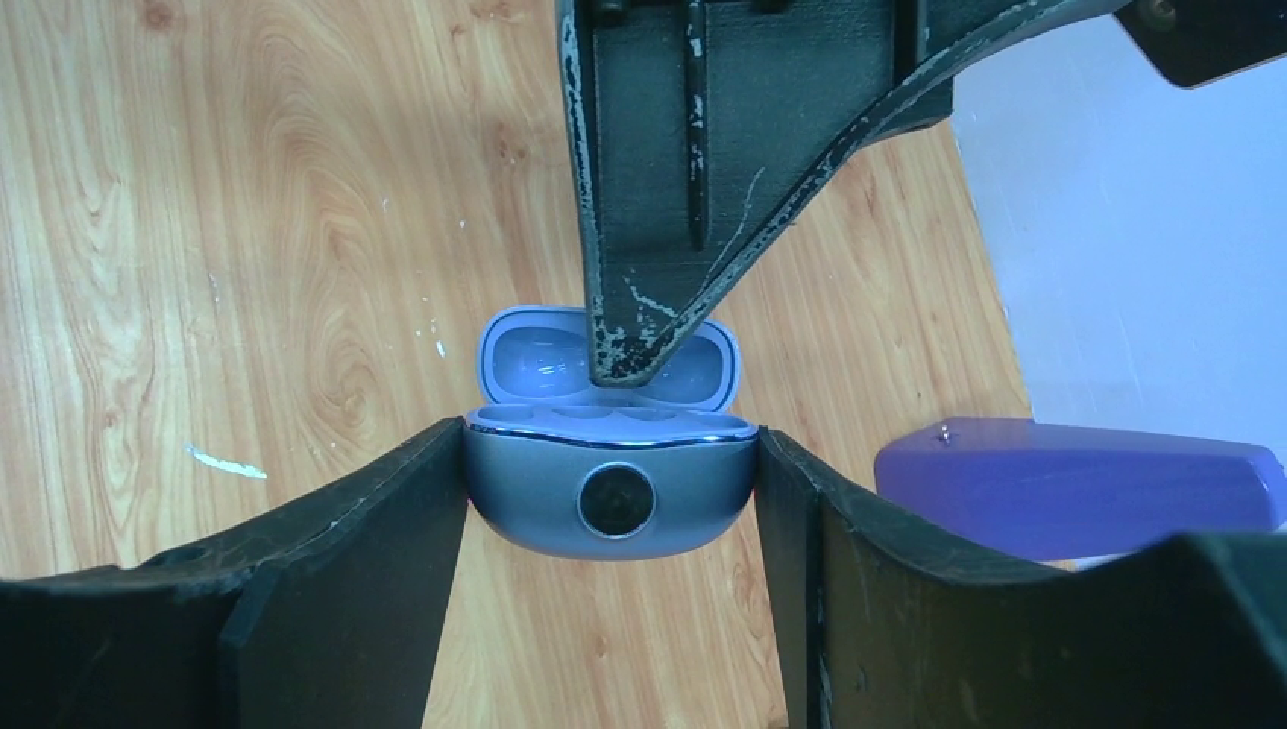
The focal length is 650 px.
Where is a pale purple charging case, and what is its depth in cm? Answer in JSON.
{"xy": [607, 492], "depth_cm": 12.9}
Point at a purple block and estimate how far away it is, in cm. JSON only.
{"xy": [1063, 486], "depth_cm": 37.0}
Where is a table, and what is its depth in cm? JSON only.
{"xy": [229, 228], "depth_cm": 29.6}
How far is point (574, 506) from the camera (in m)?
0.129
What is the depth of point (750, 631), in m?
0.390
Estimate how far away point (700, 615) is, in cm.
37.6
